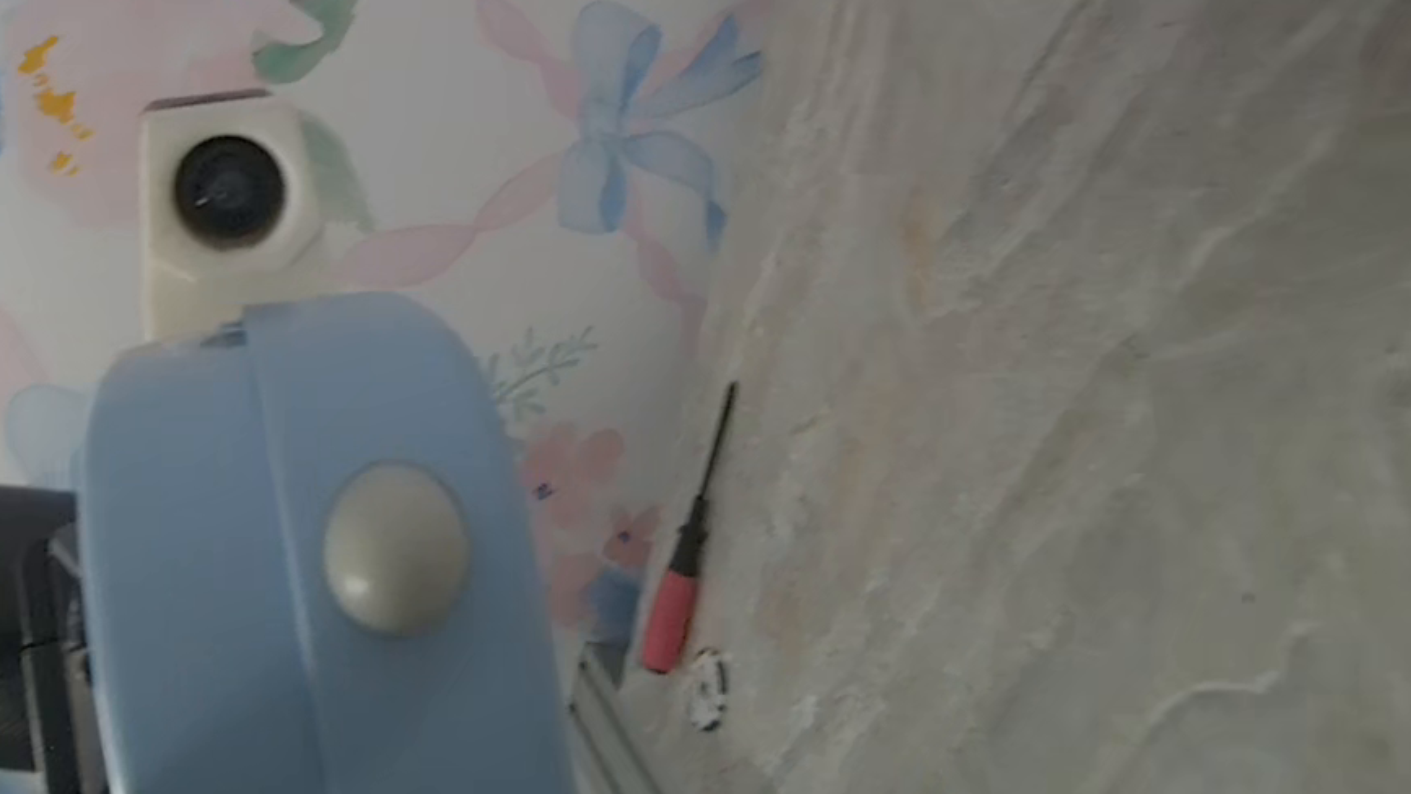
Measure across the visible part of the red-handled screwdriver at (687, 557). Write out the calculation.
True size ≈ 16.1 cm
Endpoints: (655, 672), (735, 391)
Size in pixels = √((735 - 655)² + (672 - 391)²) = 292 px
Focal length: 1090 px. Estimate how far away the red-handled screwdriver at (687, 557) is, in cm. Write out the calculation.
Distance from the camera = focal length × true size / size in pixels = 1090 × 16.1 / 292 = 60.1 cm
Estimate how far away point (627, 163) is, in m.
0.73
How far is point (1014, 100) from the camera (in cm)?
45.0
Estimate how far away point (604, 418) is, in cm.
75.4
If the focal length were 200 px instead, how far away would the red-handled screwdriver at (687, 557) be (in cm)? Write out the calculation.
Distance from the camera = focal length × true size / size in pixels = 200 × 16.1 / 292 = 11.0 cm
